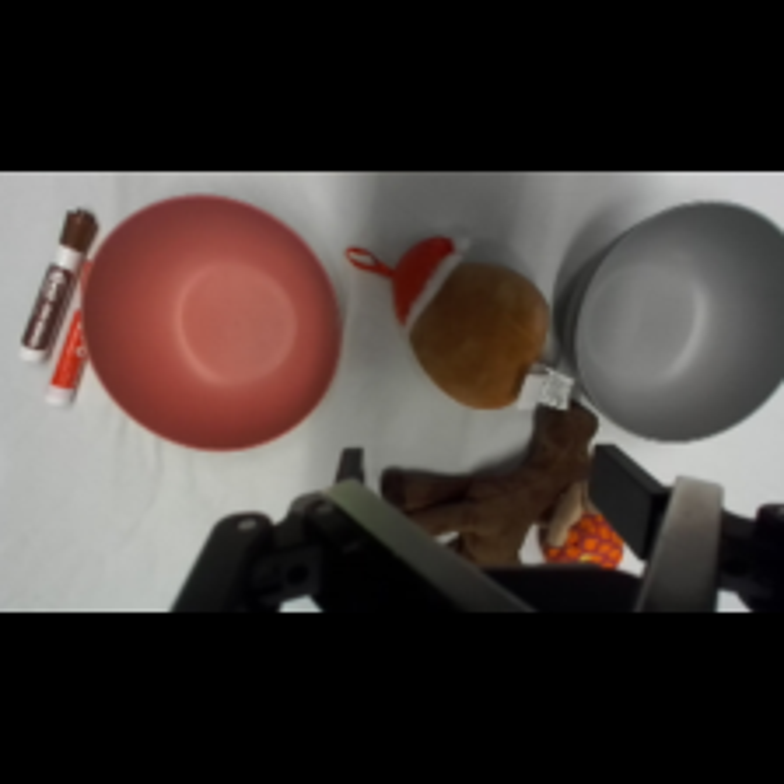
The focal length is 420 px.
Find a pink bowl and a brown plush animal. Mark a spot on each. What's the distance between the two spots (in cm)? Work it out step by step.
Pink bowl: pixel (211, 320), depth ≈ 34.4 cm
Brown plush animal: pixel (509, 491), depth ≈ 35.4 cm
Offset across the image ≈ 28.3 cm
Depth offset = 35.4 − 34.4 = 1.0 cm
Distance = √(offset across the image² + depth offset²) = √(28.3² + 1.0²) = 28.3 cm
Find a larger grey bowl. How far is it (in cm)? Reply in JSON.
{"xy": [691, 341], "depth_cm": 37.4}
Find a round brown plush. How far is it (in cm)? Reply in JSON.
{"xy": [481, 334], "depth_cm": 29.0}
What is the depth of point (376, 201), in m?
0.335
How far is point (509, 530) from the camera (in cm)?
35.1
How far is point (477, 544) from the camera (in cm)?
35.6
